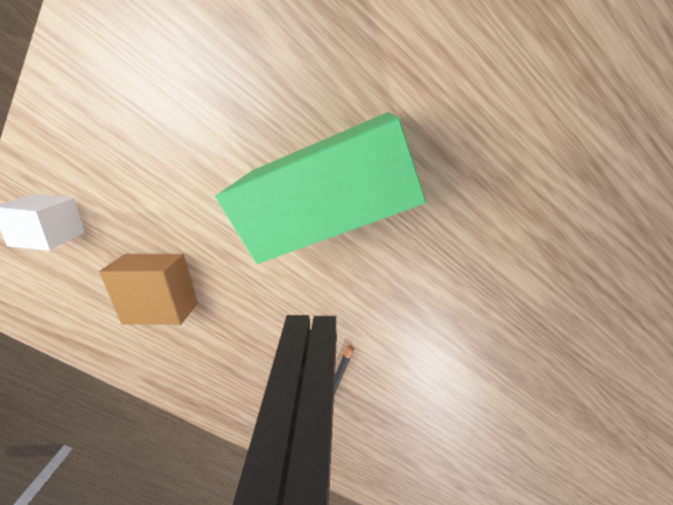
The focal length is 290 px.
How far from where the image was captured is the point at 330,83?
213 millimetres

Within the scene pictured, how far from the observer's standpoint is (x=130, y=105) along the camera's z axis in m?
0.232

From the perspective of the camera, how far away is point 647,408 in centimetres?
36.2

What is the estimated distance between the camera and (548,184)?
238 mm

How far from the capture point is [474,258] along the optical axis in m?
0.277

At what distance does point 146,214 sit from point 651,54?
424mm

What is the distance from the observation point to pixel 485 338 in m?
0.324

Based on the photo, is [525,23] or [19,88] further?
[19,88]

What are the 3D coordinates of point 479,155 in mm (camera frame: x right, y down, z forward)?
(119, -81, 231)

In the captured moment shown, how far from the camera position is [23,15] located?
0.882 m

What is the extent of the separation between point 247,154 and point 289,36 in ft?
0.308

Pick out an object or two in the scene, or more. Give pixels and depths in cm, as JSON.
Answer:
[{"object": "pen", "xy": [343, 365], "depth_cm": 34.5}, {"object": "block", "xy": [324, 189], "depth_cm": 18.0}]

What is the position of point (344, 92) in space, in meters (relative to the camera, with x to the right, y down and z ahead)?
(0.007, -0.124, 0.216)

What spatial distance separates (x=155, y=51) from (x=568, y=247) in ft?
1.259

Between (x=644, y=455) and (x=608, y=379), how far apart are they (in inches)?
6.92

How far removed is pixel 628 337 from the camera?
31.1cm
